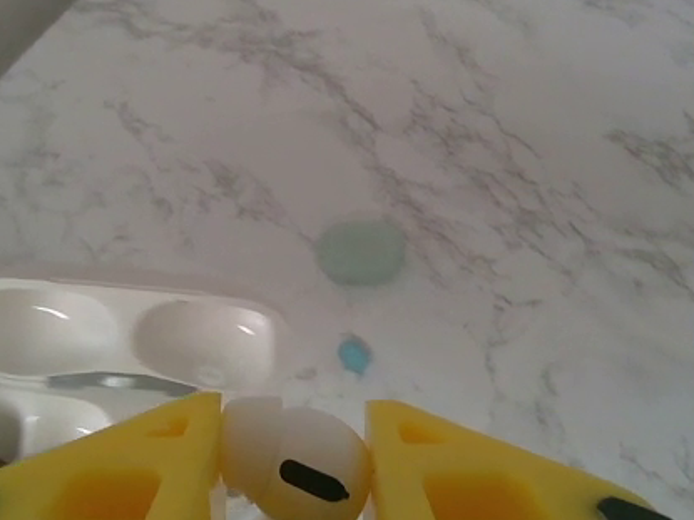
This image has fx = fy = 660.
How far are the mint green pebble at [360, 253] and the open case at [99, 348] from each other?
A: 120.7 cm
B: 54.8 cm
C: 36.9 cm
D: 81.3 cm
-> C
What is the direct line distance between the white earbud at [300, 465] and the small blue bud at [353, 353]?
A: 57.3 cm
B: 36.6 cm
-> B
How wide is the mint green pebble at [360, 253] from the gripper's point of view?
A: 3.3 cm
B: 13.0 cm
C: 25.9 cm
D: 6.5 cm
-> D
Please tell me the depth of the open case at [99, 348] as seen from the camera.
A: 21.7 cm
B: 40.1 cm
C: 11.7 cm
D: 6.3 cm
-> C
